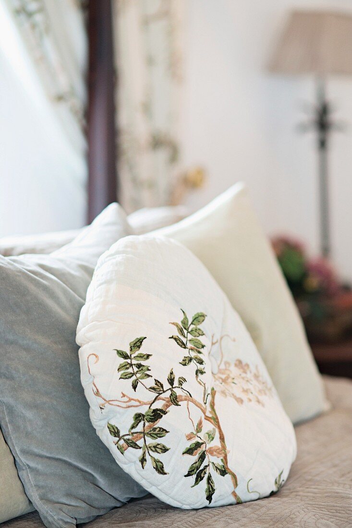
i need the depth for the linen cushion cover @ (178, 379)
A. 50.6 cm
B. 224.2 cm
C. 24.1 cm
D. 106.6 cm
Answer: D
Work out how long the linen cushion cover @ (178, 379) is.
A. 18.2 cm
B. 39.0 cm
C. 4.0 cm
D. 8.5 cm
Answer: B
